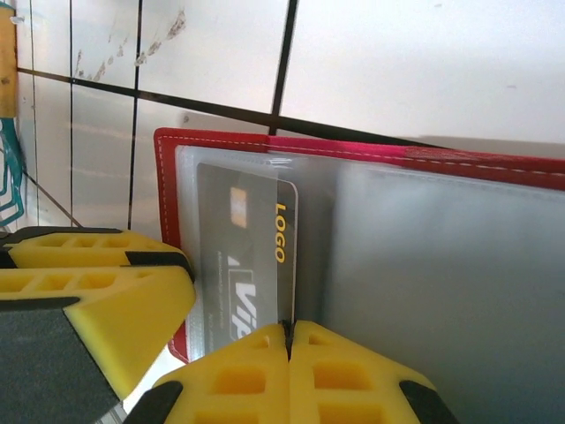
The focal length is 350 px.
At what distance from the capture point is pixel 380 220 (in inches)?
3.33

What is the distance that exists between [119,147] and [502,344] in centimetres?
19.4

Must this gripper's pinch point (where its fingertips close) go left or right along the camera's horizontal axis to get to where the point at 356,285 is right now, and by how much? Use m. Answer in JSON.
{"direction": "right", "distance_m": 0.018}

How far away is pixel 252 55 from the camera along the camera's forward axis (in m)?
0.114

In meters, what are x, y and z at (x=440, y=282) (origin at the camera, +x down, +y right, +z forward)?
(0.015, 0.035, 0.077)

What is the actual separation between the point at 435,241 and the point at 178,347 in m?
0.128

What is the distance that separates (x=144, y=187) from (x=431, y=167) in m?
0.144

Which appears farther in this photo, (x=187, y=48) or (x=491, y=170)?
(x=187, y=48)

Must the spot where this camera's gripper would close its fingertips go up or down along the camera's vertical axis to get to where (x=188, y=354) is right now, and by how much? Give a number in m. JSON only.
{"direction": "down", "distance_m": 0.028}

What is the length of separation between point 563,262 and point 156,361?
0.185 metres

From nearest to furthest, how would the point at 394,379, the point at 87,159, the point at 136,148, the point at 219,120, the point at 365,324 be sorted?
the point at 394,379, the point at 365,324, the point at 219,120, the point at 136,148, the point at 87,159

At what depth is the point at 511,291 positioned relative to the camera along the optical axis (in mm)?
67

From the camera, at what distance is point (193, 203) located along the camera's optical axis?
135 mm

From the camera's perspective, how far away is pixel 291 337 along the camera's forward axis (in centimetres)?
8.1

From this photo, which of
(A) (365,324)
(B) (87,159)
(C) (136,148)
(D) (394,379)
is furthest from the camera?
(B) (87,159)

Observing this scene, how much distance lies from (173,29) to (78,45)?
0.119 m

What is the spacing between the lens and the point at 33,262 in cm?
12.4

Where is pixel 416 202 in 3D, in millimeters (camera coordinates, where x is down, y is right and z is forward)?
(-3, 30, 78)

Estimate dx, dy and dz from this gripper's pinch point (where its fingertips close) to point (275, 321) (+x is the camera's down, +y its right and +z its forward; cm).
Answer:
(-0.1, -0.4, 1.5)

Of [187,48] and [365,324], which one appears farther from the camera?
[187,48]

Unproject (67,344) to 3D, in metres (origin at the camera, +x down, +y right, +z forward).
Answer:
(0.036, -0.059, 0.095)

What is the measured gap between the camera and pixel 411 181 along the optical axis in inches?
3.08

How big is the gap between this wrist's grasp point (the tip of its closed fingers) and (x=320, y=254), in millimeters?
26

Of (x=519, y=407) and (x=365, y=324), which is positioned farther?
(x=365, y=324)

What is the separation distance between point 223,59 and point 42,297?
9.6 cm

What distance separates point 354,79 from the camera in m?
0.090

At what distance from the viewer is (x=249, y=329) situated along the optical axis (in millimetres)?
119
